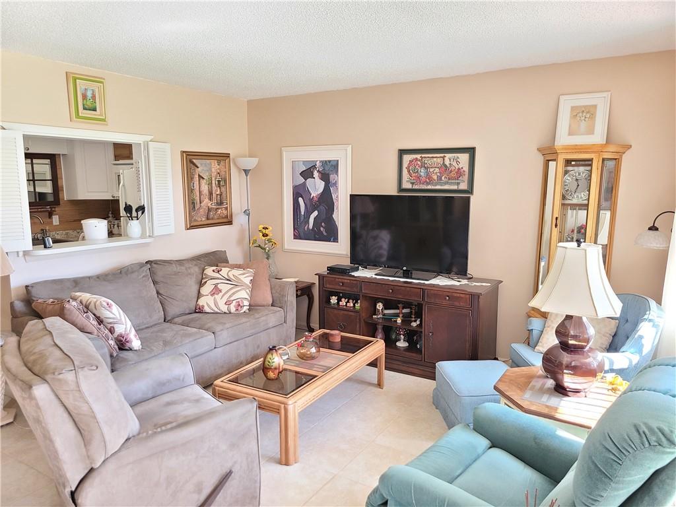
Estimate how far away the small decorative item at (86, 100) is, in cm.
404.4
